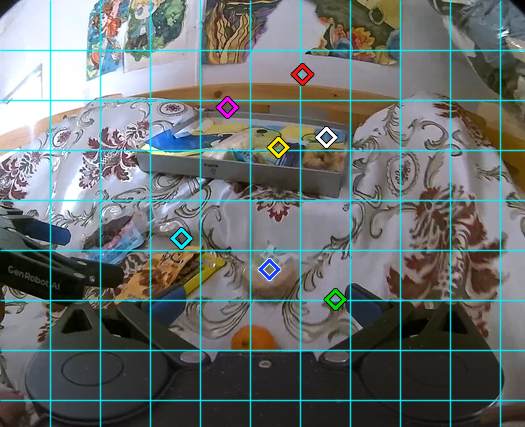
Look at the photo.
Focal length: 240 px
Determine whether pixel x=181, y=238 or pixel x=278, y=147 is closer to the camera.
pixel x=181, y=238
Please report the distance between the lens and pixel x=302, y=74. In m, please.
0.528
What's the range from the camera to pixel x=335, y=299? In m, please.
0.214
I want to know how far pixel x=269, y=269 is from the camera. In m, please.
0.228
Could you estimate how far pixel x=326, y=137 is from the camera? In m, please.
0.472
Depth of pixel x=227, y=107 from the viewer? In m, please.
0.553
